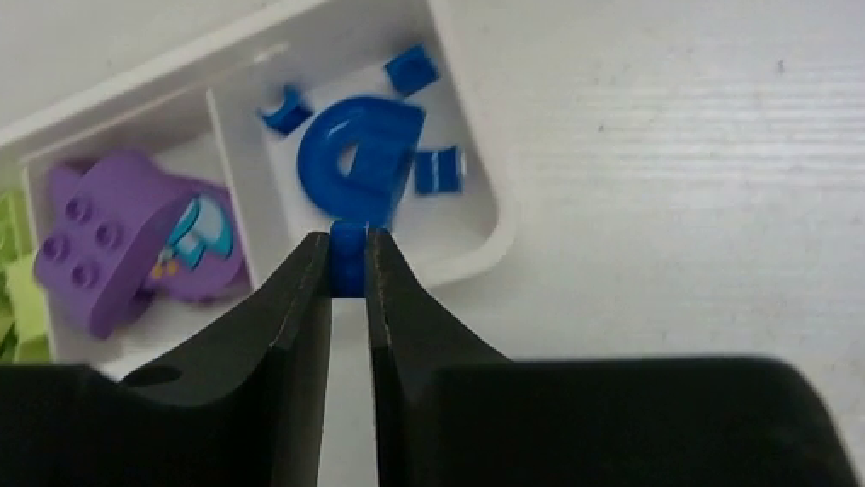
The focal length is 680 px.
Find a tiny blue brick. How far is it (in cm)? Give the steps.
Location: (412, 72)
Endpoints: (392, 82), (430, 60)
Apparent size = √((430 − 392)² + (82 − 60)²) = 44 px
Actual size ≈ 1.6 cm
Depth = focal length × actual size / apparent size = 680 × 1.6 / 44 = 24.7 cm
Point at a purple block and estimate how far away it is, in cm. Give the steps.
Location: (118, 217)
Endpoints: (67, 314), (134, 153)
Apparent size = √((134 − 67)² + (314 − 153)²) = 174 px
Actual size ≈ 6.0 cm
Depth = focal length × actual size / apparent size = 680 × 6.0 / 174 = 23.4 cm
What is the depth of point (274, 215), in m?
0.25
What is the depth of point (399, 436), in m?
0.04
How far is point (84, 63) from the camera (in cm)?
31.3
